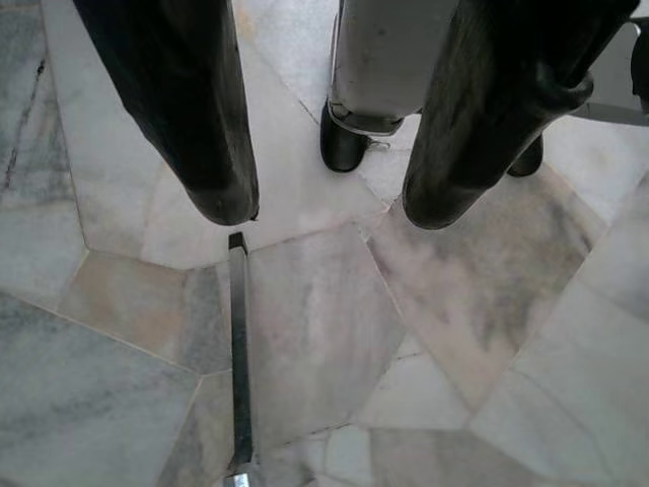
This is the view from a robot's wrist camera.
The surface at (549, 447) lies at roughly 68.6cm from the camera.
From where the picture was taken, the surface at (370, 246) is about 64.9cm away.
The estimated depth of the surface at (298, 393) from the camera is 64.7cm.
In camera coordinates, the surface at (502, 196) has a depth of 65.1cm.
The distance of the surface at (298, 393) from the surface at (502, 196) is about 44.7cm.
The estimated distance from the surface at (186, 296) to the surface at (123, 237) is 13.0cm.
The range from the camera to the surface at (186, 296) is 62.9cm.
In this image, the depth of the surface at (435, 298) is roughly 65.9cm.
